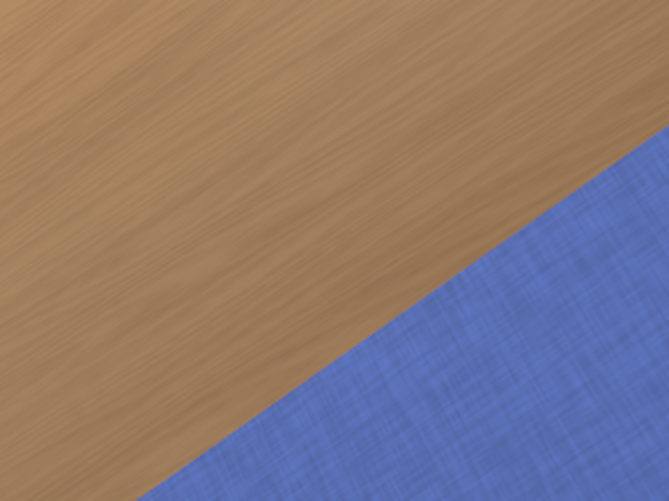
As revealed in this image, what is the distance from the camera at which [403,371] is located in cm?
47.2

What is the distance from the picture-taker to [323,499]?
473 millimetres

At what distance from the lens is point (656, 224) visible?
1.461 feet

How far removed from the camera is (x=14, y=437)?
0.539 metres

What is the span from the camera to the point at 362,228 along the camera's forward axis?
49.4cm

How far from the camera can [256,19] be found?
0.540 meters

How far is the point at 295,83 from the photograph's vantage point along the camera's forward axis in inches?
20.62
